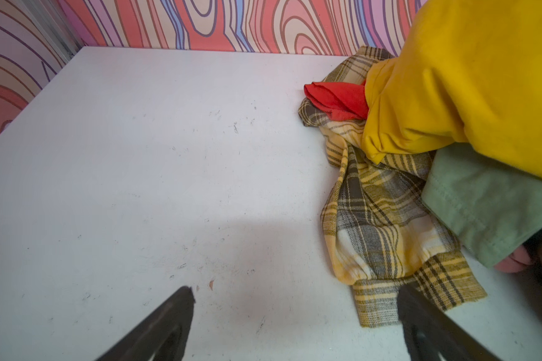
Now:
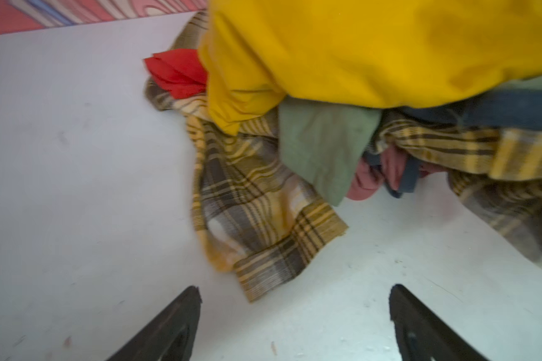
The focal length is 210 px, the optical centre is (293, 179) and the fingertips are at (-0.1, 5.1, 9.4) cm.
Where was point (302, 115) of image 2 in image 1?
[465, 167]
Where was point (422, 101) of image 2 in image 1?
out of view
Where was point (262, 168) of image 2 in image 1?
[389, 200]
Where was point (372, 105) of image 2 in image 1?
out of view
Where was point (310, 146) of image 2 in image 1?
[467, 197]
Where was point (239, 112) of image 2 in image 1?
[395, 146]
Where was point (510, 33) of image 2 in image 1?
out of view
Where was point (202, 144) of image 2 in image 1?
[346, 162]
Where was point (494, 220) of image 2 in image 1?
out of view
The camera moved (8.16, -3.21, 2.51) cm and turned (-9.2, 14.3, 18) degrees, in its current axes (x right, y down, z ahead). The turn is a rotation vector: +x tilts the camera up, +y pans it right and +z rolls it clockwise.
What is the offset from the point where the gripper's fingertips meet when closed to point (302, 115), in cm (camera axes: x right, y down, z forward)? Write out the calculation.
Same point in image 1: (465, 167)
Lens distortion: small
Corrected for the turn = (465, 167) rotated by (9.2, -14.3, -18) degrees = (381, 97)
Disparity in x = 381 - 302 = 79 px
Pixels from centre = 381 - 293 = 88 px
Depth = (focal length · move right - pixels from centre · move ahead) / disparity = (210 · 8.16 - 88 · 2.51) / 79 = (1713.6 - 220.88) / 79 = 1492.72 / 79 = 18.9 cm
Right of the camera ≈ 0.8 cm
Down from the camera ≈ -5.4 cm
Offset = (right, down, depth) - fingertips = (0.8, -5.4, 18.9) - (-0.1, 5.1, 9.4) = (0.9, -10.5, 9.5) cm
Would the fingertips close on that exact spot? no
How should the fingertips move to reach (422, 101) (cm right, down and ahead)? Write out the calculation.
Same point in image 1: out of view, so can't triangulate
Depth by eye ≈ 13.0 cm
Right of the camera ≈ 8.0 cm
Down from the camera ≈ -4.5 cm
Offset = (right, down, depth) - fingertips = (8.0, -4.5, 13.0) - (-0.1, 5.1, 9.4) = (8.1, -9.6, 3.6) cm
Would the fingertips close on that exact spot? no
